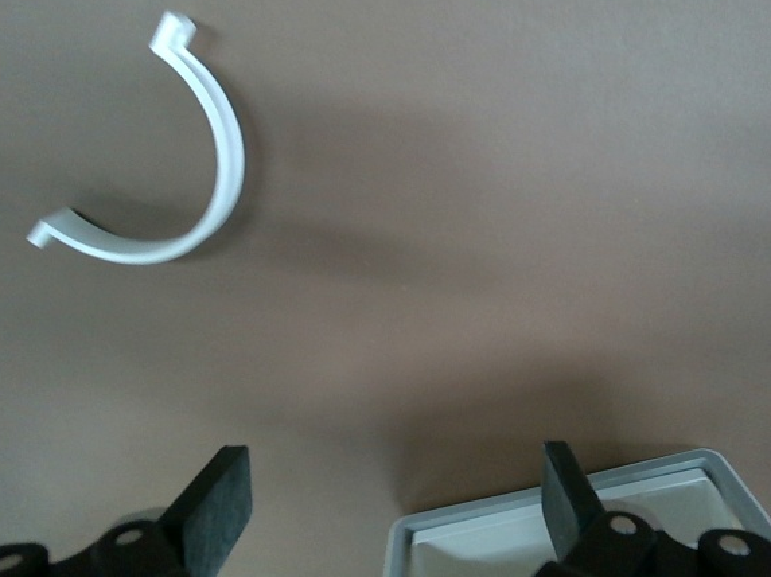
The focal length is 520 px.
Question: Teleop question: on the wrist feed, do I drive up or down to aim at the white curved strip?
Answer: In the wrist camera frame, the gripper points at the white curved strip by going up.

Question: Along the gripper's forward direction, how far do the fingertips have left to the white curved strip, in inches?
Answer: In the gripper's forward direction, the gap from the tips to the white curved strip measures 8.1 in.

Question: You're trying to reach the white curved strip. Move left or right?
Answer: With the gripper as reference, the white curved strip sits to the left.

